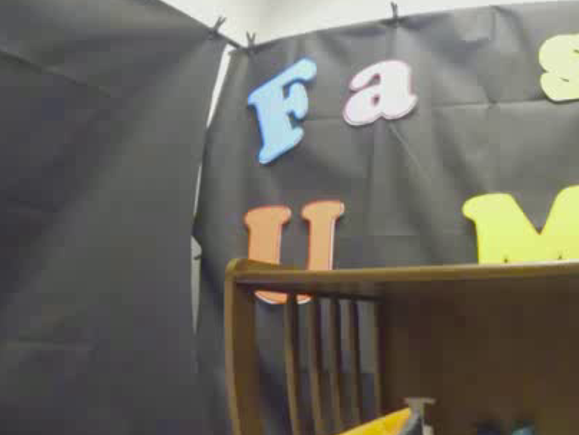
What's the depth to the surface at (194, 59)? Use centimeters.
149.2
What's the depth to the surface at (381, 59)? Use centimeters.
135.7
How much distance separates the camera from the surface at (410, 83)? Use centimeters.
125.9
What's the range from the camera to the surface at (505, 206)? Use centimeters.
97.1
